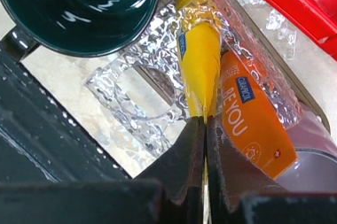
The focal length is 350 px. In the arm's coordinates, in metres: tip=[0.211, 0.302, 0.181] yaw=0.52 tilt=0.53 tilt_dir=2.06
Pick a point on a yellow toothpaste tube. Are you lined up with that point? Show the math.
Yellow toothpaste tube: at (200, 63)
Where the gripper would land: (204, 38)
Gap right in the picture ≈ -0.002 m
Gap up in the picture ≈ 0.022 m (as if seen from straight overhead; perspective puts the point's pixel below the landing spot)
Picture right, in the arm's axes = (cos(yaw), sin(yaw)) = (cos(0.52), sin(0.52)) = (0.868, 0.497)
Picture up, in the arm's axes = (-sin(yaw), cos(yaw)) = (-0.497, 0.868)
Move = gap right · picture right + gap up · picture up = -0.002 · (0.868, 0.497) + 0.022 · (-0.497, 0.868) = (-0.013, 0.018) m
Goal = tip + move = (0.211, 0.302) + (-0.013, 0.018) = (0.198, 0.320) m
Distance to move = √((-0.013)² + 0.018²) = 0.022 m
Lined up (within 0.02 m)? 0.022 ≥ 0.02, so no
